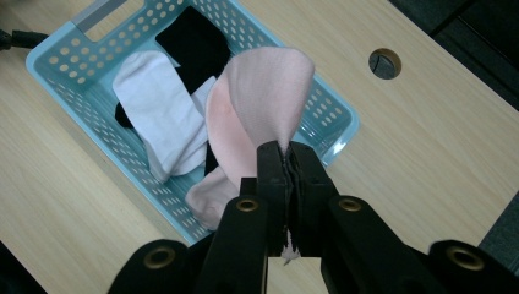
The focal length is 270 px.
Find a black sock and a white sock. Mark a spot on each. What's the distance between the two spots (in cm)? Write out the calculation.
Black sock: pixel (196, 42), depth: about 36.3 cm
White sock: pixel (162, 113), depth: about 33.1 cm
Gap in the image plane: about 10.8 cm
Depth gap = 36.3 - 33.1 = 3.2 cm
Total distance = sqrt(gap in the image plane^2 + depth gap^2) = sqrt(10.8^2 + 3.2^2) = 11.3 cm
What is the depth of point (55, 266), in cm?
31.4
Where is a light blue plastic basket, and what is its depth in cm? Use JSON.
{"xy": [60, 55], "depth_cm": 29.0}
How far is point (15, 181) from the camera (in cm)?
32.8
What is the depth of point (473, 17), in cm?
111.0
